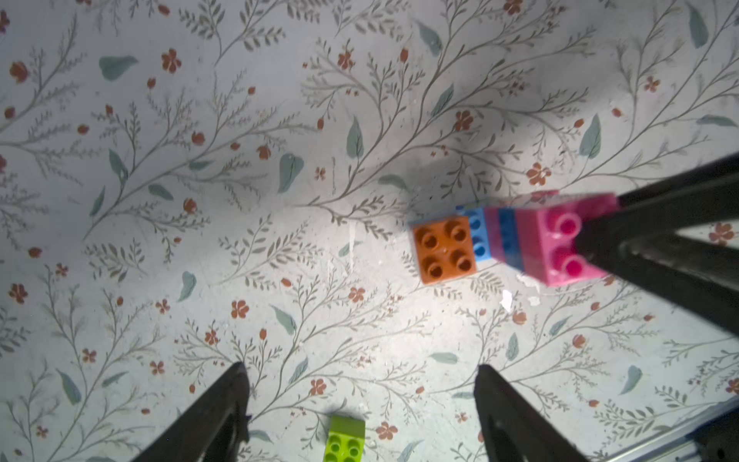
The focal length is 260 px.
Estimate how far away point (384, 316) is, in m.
0.228
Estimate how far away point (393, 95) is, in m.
0.212
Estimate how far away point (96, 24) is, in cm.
20.9
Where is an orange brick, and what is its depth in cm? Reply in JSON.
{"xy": [443, 250], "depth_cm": 14.6}
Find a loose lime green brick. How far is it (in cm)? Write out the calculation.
Position in the image: (346, 437)
Edges: (327, 437), (364, 443)
Size in pixels = sqrt((364 - 327)**2 + (443 - 437)**2) = 37 px
Physical size ~ 3.1 cm
Depth = focal length * physical size / size in pixels = 260 * 3.1 / 37 = 21.8 cm
